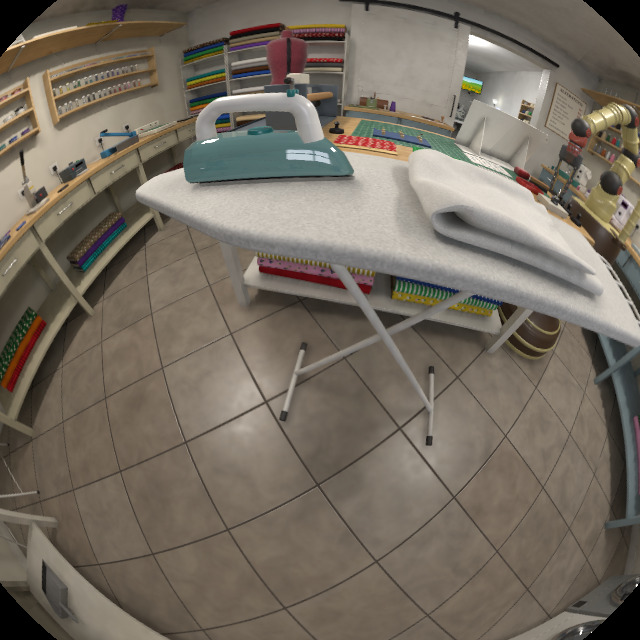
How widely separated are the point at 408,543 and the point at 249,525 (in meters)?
0.619

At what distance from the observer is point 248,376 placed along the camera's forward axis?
1081mm

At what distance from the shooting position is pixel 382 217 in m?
0.282

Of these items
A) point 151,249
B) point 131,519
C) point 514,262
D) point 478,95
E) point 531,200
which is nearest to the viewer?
point 514,262

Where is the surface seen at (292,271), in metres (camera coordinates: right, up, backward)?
(-0.133, 0.235, -1.188)

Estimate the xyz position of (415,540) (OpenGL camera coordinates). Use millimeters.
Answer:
(373, -862, -654)

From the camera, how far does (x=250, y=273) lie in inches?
49.15

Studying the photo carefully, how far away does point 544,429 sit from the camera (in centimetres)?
87.4

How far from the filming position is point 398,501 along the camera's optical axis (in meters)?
0.764

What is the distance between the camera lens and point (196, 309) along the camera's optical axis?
130.3 cm

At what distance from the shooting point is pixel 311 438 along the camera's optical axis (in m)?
0.927

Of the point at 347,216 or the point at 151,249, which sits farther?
the point at 151,249

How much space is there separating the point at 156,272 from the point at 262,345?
1.049 meters

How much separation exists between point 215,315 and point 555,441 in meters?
2.052

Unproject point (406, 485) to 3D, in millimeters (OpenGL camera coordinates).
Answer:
(345, -660, -803)

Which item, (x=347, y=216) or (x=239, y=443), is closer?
(x=347, y=216)

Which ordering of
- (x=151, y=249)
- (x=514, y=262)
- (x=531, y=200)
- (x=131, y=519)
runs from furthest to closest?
(x=151, y=249) > (x=131, y=519) > (x=531, y=200) > (x=514, y=262)

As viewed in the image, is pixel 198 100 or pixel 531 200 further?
pixel 198 100

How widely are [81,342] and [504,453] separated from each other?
253.3 cm

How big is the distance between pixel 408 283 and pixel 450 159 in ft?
2.443

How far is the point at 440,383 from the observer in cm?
107.2

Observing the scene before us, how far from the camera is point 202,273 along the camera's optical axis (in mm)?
1479

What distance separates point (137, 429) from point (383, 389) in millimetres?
1174
